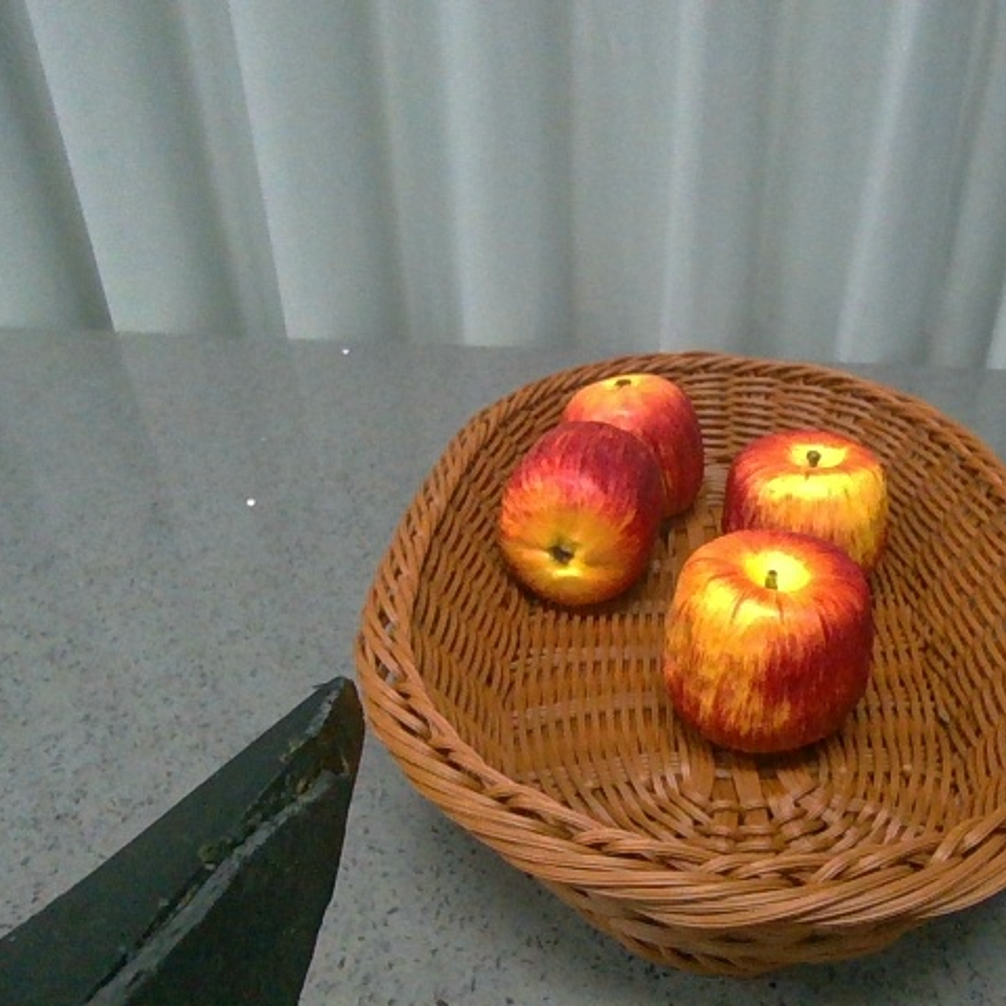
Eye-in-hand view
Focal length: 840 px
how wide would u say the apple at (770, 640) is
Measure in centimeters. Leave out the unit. 6.4
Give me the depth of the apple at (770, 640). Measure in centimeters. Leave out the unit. 24.5
